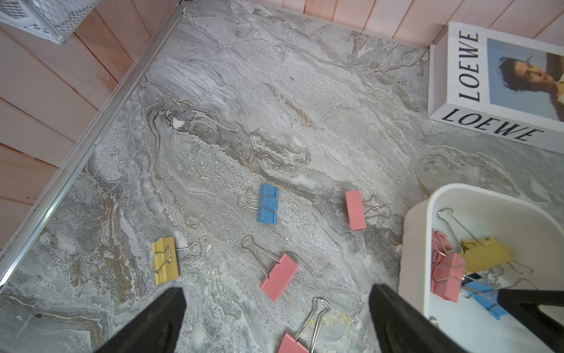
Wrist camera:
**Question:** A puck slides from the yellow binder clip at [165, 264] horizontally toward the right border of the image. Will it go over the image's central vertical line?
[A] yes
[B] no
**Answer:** [A]

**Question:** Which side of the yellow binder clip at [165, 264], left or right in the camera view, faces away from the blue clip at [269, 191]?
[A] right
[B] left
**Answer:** [B]

